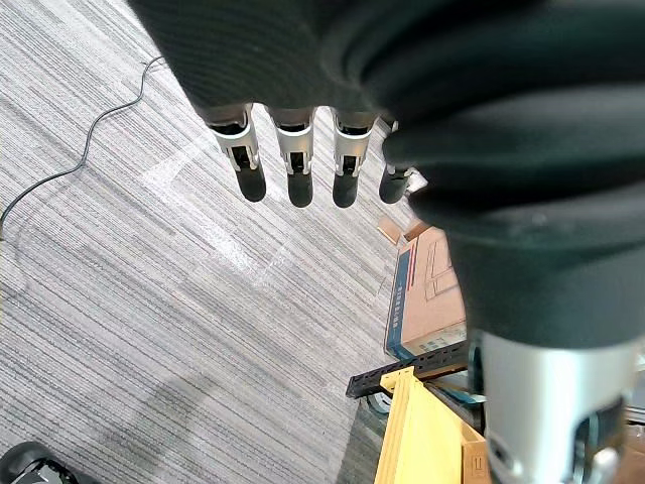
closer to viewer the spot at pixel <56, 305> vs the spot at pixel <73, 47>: The spot at pixel <56, 305>
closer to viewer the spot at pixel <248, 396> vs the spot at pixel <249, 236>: The spot at pixel <248, 396>
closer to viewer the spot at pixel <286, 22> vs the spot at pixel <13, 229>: The spot at pixel <286, 22>
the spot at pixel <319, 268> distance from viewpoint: 35 inches
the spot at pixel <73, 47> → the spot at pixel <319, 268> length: 33 inches
